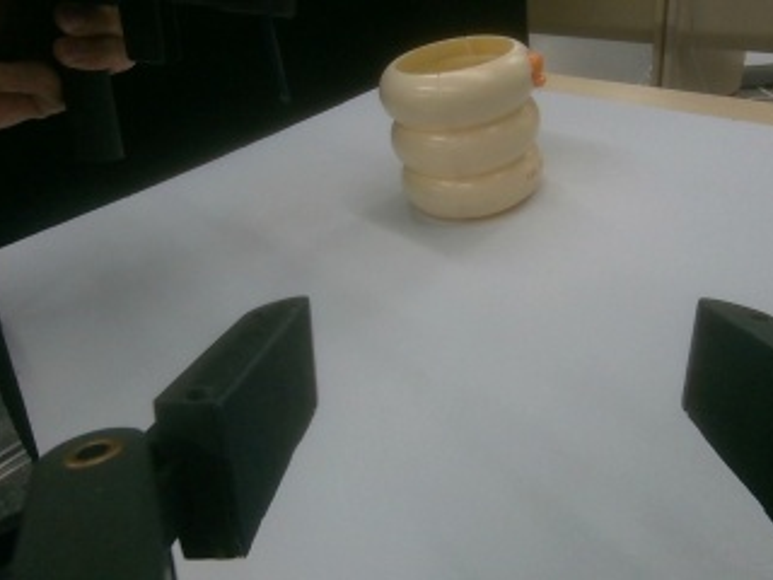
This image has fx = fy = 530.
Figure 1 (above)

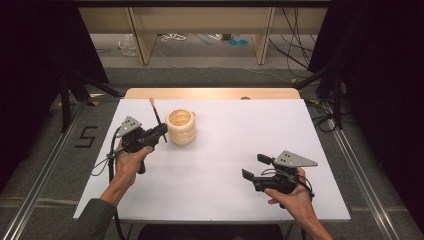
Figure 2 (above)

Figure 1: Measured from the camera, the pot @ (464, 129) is 32 centimetres away.
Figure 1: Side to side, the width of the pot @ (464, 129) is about 10 centimetres.
